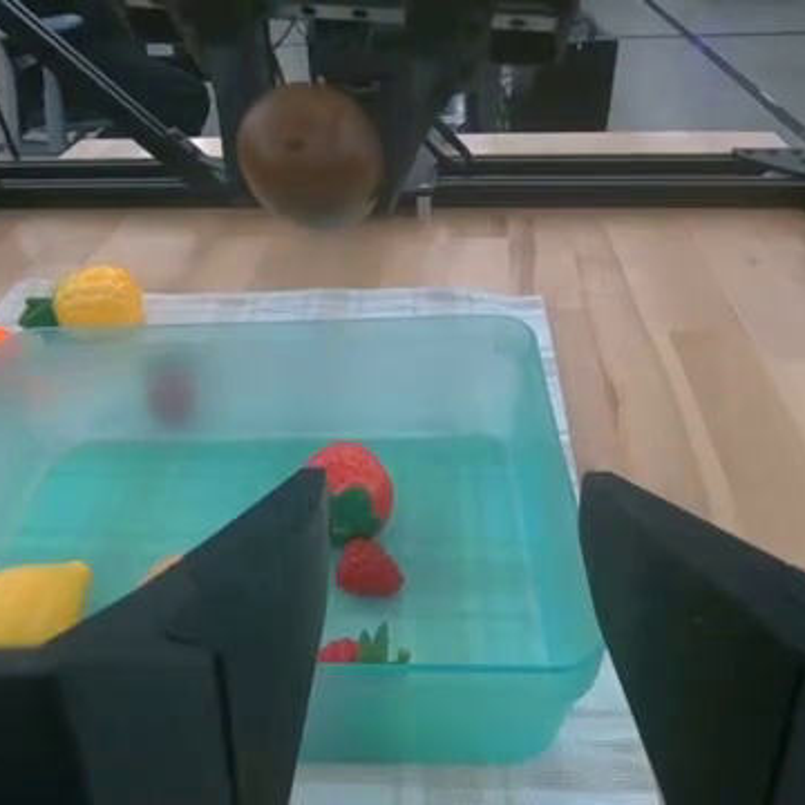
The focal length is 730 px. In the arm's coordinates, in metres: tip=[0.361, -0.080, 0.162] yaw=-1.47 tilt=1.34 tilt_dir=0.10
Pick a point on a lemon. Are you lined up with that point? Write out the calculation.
Lemon: at (99, 291)
Going straight down, the gripper lands: below the picture
Error right in the picture ~ -0.181 m
Error up in the picture ~ 0.322 m
Picture right, in the arm's axes = (cos(yaw), sin(yaw)) = (cos(-1.47), sin(-1.47)) = (0.101, -0.995)
Picture up, in the arm's axes = (-sin(yaw), cos(yaw)) = (0.995, 0.101)
Move = error right * picture right + error up * picture up = -0.181 * (0.101, -0.995) + 0.322 * (0.995, 0.101) = (0.302, 0.213) m
Target = tip + move = (0.361, -0.080) + (0.302, 0.213) = (0.663, 0.133) m
Length of the move = sqrt(0.302**2 + 0.213**2) = 0.370 m
Lined up (within 0.02 m)? 0.370 >= 0.02, so no
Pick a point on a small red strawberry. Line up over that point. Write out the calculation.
Small red strawberry: at (367, 571)
Going straight down, the gripper lands: below the picture
Error right in the picture ~ -0.017 m
Error up in the picture ~ 0.123 m
Picture right, in the arm's axes = (cos(yaw), sin(yaw)) = (cos(-1.47), sin(-1.47)) = (0.101, -0.995)
Picture up, in the arm's axes = (-sin(yaw), cos(yaw)) = (0.995, 0.101)
Move = error right * picture right + error up * picture up = -0.017 * (0.101, -0.995) + 0.123 * (0.995, 0.101) = (0.121, 0.029) m
Target = tip + move = (0.361, -0.080) + (0.121, 0.029) = (0.482, -0.051) m
Length of the move = sqrt(0.121**2 + 0.029**2) = 0.124 m
Lined up already (within 0.02 m)? 0.124 >= 0.02, so no
